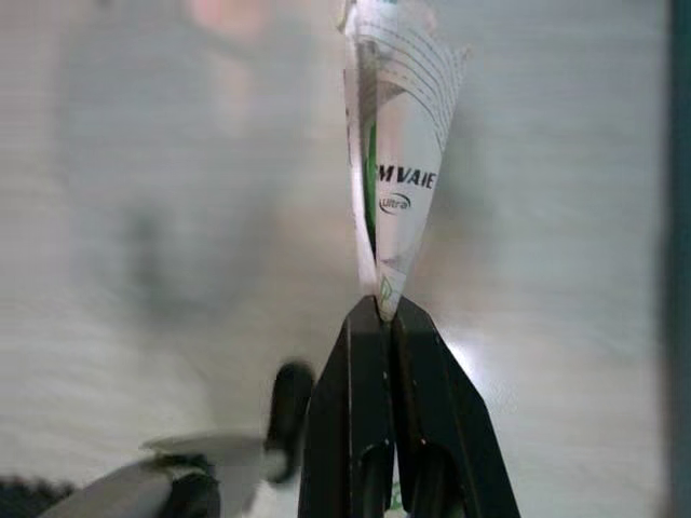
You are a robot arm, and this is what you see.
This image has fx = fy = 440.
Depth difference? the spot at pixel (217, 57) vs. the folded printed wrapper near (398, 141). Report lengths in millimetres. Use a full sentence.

How much farther the spot at pixel (217, 57) is than the folded printed wrapper near (398, 141) from the camera: 772 mm.

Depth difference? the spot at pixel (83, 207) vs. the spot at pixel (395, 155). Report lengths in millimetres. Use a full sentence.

How much farther the spot at pixel (83, 207) is than the spot at pixel (395, 155) from the camera: 785 mm.

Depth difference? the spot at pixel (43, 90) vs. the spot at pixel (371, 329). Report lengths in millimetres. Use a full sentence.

How much farther the spot at pixel (43, 90) is than the spot at pixel (371, 329) from the camera: 834 mm.

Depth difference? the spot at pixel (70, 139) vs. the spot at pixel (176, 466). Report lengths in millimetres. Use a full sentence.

How much farther the spot at pixel (70, 139) is than the spot at pixel (176, 466) from the camera: 530 mm.

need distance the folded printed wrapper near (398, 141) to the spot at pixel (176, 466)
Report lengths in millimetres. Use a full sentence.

In the real scene, the folded printed wrapper near (398, 141) and the spot at pixel (176, 466) are separated by 375 mm, point to point.

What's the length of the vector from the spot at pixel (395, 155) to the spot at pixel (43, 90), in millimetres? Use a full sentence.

The actual distance between the spot at pixel (395, 155) and the spot at pixel (43, 90) is close to 1101 mm.

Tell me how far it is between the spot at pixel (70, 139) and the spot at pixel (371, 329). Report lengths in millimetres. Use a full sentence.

The 3D distance between the spot at pixel (70, 139) and the spot at pixel (371, 329) comes to 1020 mm.

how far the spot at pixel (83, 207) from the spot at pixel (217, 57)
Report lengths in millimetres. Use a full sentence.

The actual distance between the spot at pixel (83, 207) and the spot at pixel (217, 57) is close to 400 mm.

